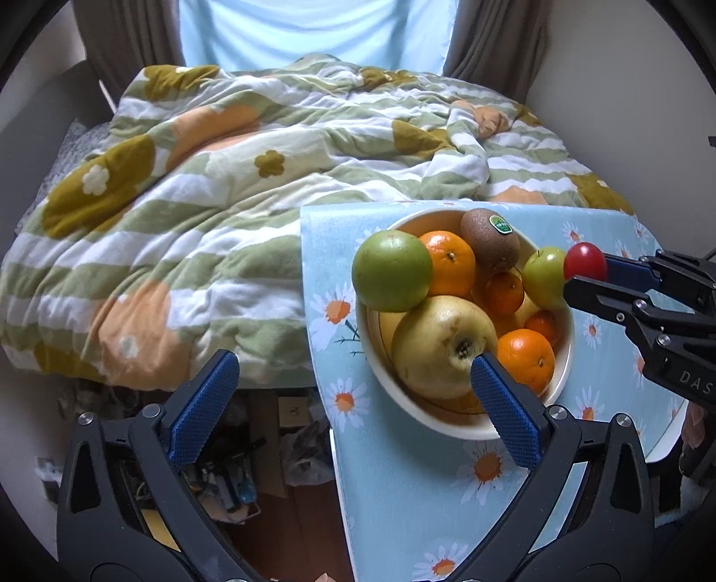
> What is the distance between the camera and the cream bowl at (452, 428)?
About 14.9cm.
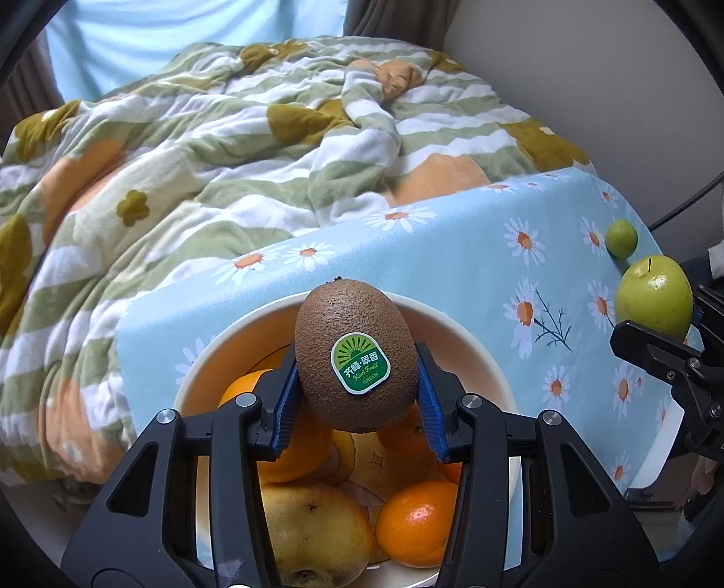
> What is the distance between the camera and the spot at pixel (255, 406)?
About 7.4cm.
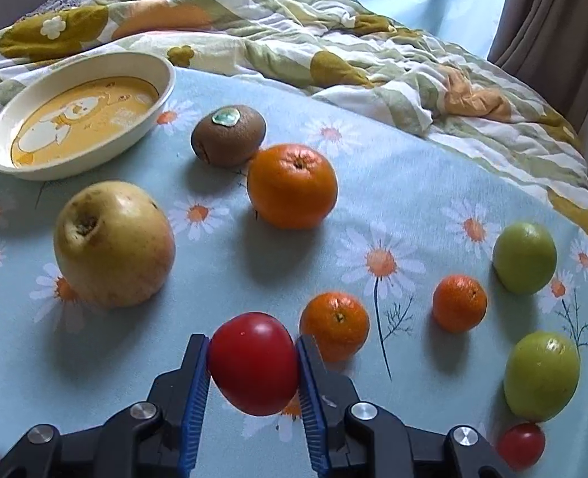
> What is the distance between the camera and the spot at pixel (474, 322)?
About 18.4cm.
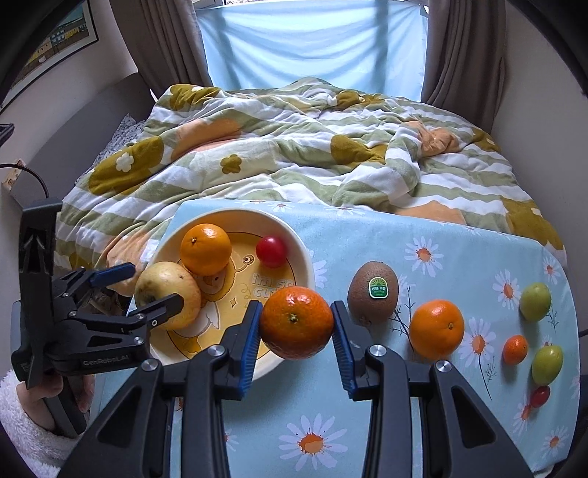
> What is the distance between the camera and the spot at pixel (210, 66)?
About 97.2cm.
